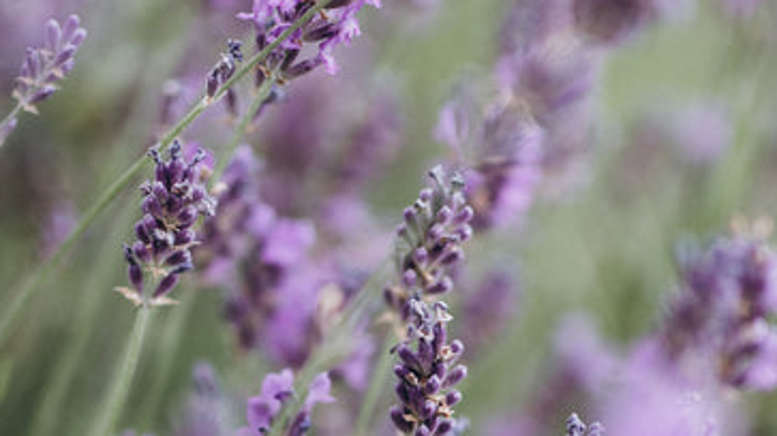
Prompt: How far is the lavender flower spike located at (168, 225) from where the picture was taken?
1: 32.3 cm 2: 51.6 cm
Response: 1

Prompt: More than 100 cm between the camera and the point at (309, 206)?
1: No 2: Yes
Response: 1

Prompt: How much extra distance from the camera does the point at (364, 118) have compared with the point at (262, 236)?
1: 14.3 cm 2: 24.5 cm
Response: 1

Prompt: How far is the lavender flower spike located at (168, 225) away from the point at (364, 118)?
1: 219.4 cm 2: 22.0 cm 3: 47.3 cm 4: 101.8 cm
Response: 2

Prompt: Distance of the point at (302, 3) from the lens?
1: 19.8 cm 2: 32.9 cm
Response: 2

Prompt: What is the Euclidean distance between the point at (309, 206) and the point at (302, 3)?
1: 6.7 cm 2: 38.1 cm 3: 11.9 cm 4: 21.3 cm
Response: 4

